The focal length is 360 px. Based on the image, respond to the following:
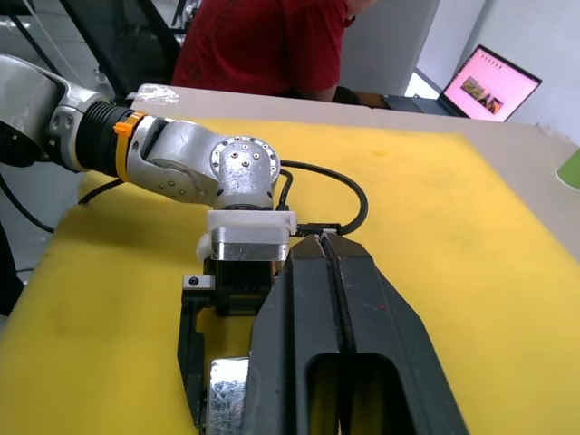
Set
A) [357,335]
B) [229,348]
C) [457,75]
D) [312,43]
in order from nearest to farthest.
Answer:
[357,335], [229,348], [312,43], [457,75]

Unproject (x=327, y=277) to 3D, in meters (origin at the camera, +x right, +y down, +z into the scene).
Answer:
(0.007, 0.013, 0.071)

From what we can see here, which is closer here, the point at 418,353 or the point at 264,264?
the point at 418,353

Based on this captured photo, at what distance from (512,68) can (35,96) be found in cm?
124.6

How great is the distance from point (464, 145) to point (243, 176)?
1.358 feet

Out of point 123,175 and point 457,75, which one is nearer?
point 123,175

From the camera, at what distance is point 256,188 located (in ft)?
0.81

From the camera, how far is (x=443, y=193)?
424mm

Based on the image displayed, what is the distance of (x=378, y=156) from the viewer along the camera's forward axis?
1.519 feet

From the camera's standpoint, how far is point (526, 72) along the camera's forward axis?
1.03 m

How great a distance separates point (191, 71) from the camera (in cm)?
86.1

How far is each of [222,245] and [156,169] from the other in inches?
4.21

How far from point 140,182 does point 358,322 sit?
24.7 cm

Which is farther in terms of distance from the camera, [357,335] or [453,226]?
[453,226]

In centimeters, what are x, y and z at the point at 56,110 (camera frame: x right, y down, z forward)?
(-17.1, -7.7, 25.9)

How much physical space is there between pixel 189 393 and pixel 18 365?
0.11 m

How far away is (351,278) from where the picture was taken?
7.0 cm

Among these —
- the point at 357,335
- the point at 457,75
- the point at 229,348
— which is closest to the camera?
the point at 357,335

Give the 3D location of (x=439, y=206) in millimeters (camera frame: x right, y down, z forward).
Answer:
(168, -10, 402)

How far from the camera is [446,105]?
129.4cm

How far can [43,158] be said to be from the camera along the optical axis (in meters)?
0.27

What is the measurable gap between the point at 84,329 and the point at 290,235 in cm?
15.5

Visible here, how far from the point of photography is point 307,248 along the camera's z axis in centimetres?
8.4
